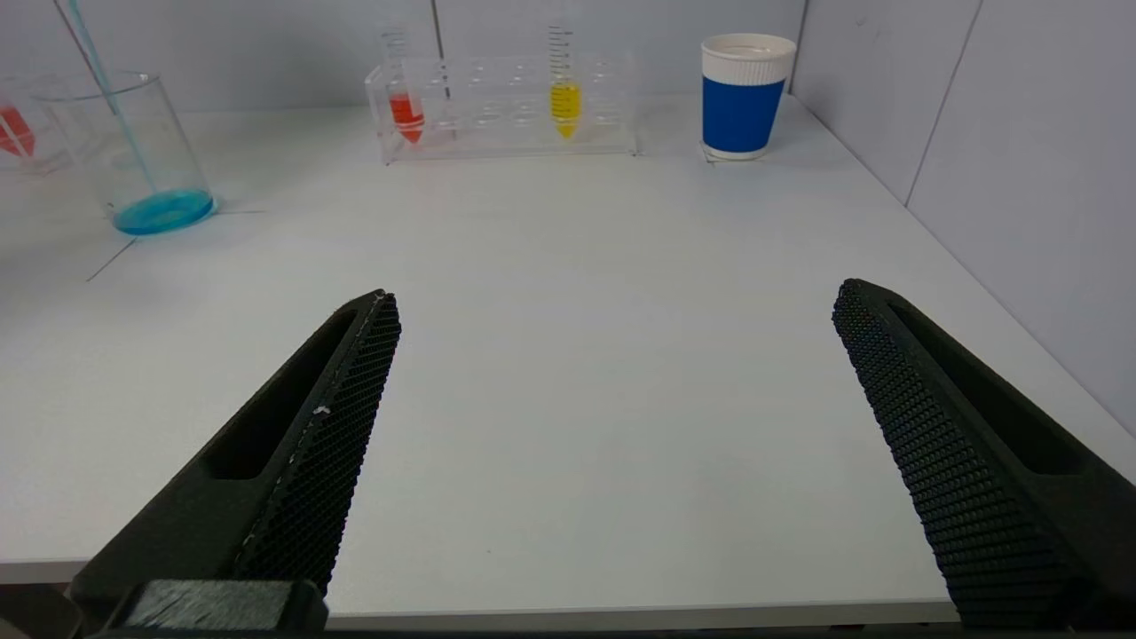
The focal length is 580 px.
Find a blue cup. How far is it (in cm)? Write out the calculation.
Position in the image: (747, 59)
Edge pixels: (703, 97), (779, 97)
Apparent size = 779 - 703 = 76 px
Actual size ≈ 6.2 cm
Distance from the camera = focal length · actual size / apparent size = 580 · 6.2 / 76 = 47.3 cm
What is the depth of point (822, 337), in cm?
32.0
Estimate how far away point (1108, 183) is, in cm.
27.1
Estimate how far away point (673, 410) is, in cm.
28.0
